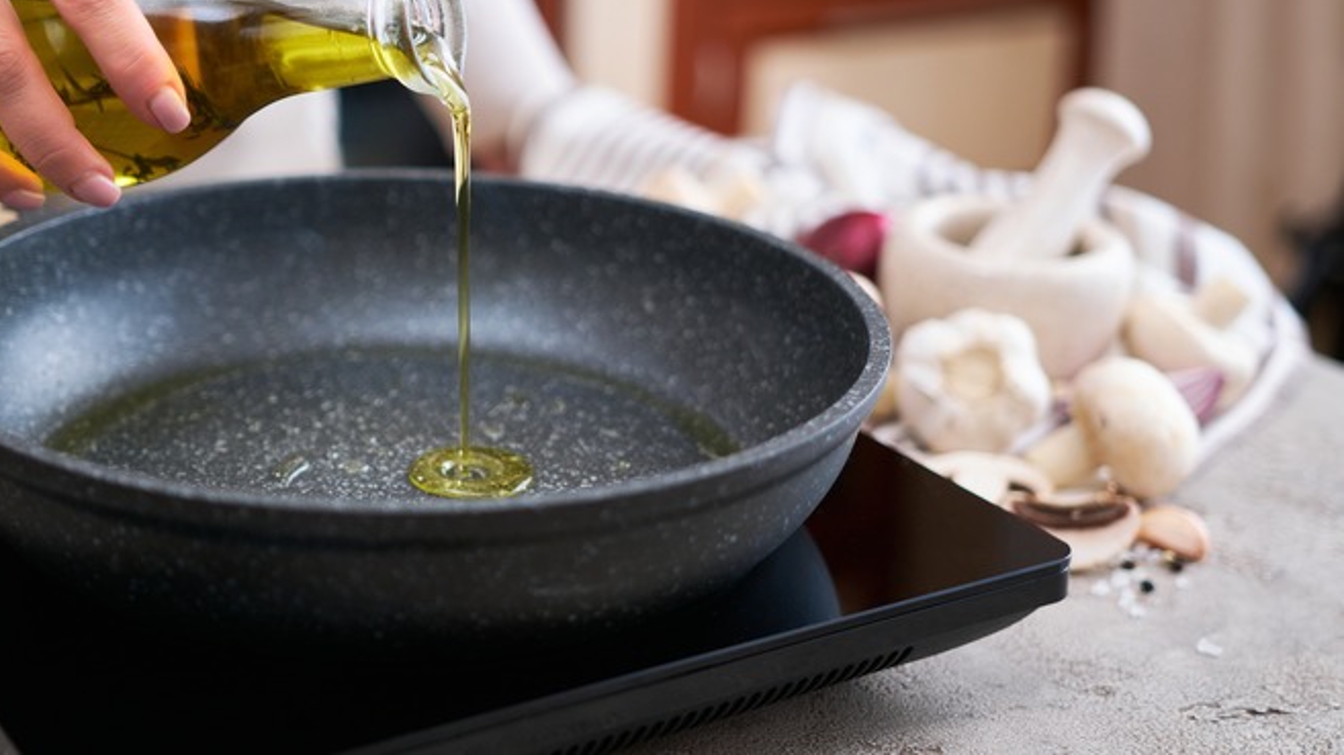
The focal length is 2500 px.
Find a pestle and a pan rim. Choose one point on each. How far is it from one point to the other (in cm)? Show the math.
Pestle: pixel (1068, 176), depth ~ 99.1 cm
Pan rim: pixel (442, 512), depth ~ 69.1 cm
Difference across the image ~ 25.9 cm
Depth difference = 99.1 - 69.1 = 30.0 cm
Distance = sqrt(difference across the image**2 + depth difference**2) = sqrt(25.9**2 + 30.0**2) = 39.6 cm
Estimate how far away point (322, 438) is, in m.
0.883
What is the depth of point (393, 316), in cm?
99.9
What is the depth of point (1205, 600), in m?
0.870
